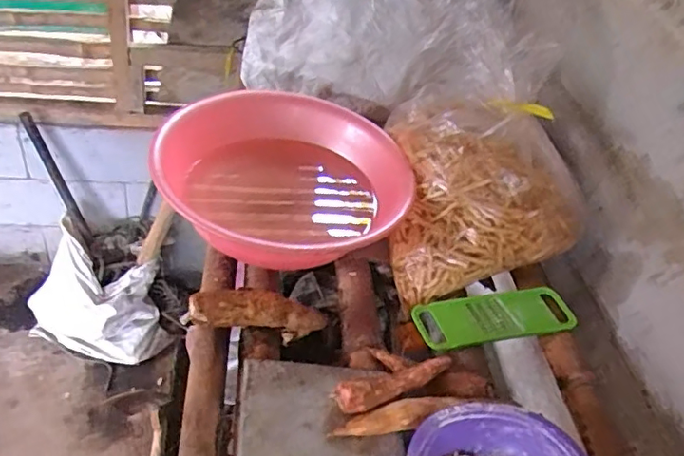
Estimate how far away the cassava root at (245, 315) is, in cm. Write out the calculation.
Endpoints: (189, 296), (326, 326)
Physical span: about 19.0 cm
Apparent span = sqrt((326 - 189)^2 + (326 - 296)^2) = 140 px
Focal length: about 570 px
Distance from the camera = focal length * physical span / apparent span = 570 * 19.0 / 140 = 77.4 cm
